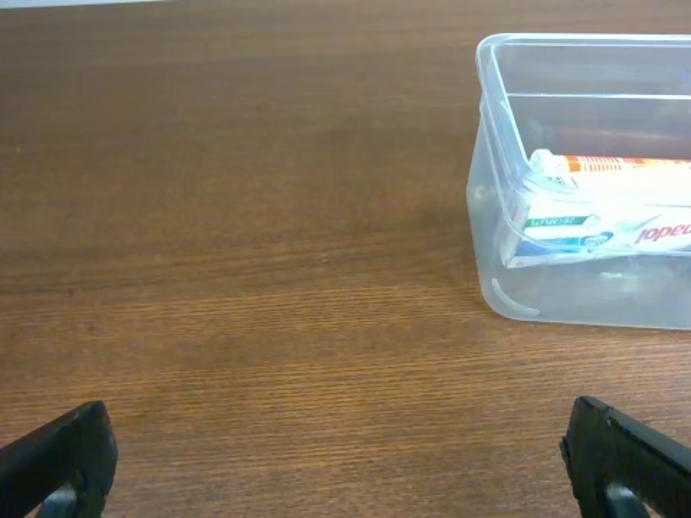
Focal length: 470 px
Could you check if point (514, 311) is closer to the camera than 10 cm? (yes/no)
No.
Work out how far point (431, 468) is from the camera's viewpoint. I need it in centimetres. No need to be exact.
20 cm.
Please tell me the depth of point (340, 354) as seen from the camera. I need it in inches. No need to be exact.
9 in.
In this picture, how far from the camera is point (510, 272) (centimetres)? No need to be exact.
27 cm.
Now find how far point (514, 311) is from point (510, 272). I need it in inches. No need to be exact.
1 in.
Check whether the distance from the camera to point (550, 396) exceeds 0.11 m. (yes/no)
Yes.
